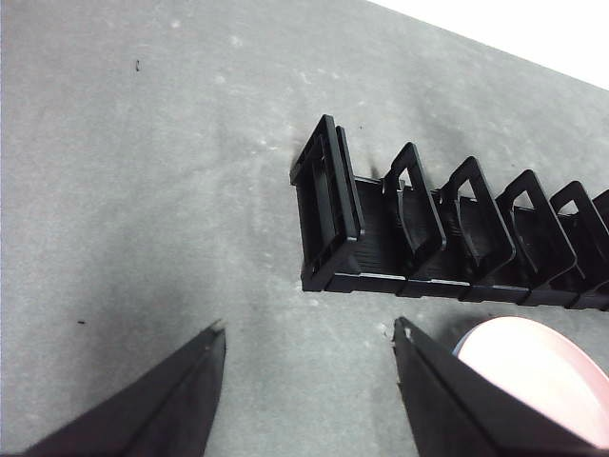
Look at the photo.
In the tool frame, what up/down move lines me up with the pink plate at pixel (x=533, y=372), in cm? down: 17
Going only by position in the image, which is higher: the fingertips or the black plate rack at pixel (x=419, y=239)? the black plate rack at pixel (x=419, y=239)
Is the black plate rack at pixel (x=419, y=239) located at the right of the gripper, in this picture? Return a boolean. true
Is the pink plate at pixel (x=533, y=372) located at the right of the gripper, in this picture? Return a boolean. true
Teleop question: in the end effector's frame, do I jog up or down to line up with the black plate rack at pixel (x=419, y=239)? down
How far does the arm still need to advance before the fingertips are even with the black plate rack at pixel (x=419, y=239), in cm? 24
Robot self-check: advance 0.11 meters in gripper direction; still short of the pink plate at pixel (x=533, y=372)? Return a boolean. true
